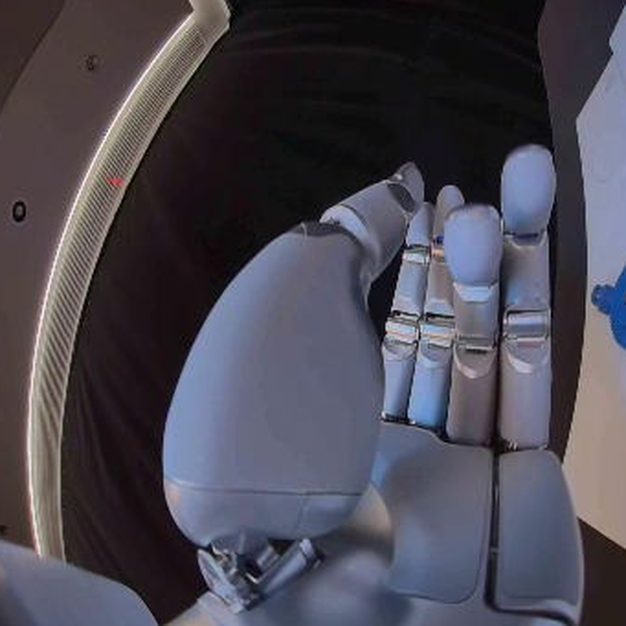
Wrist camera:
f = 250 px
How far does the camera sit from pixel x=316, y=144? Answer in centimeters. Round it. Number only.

69

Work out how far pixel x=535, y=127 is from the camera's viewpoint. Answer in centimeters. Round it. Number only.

44

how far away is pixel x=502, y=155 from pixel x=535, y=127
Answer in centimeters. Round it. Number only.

17

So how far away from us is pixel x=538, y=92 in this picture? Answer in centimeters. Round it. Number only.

44

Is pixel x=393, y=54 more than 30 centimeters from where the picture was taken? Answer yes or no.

yes

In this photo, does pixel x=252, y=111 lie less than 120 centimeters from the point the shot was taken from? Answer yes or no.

yes

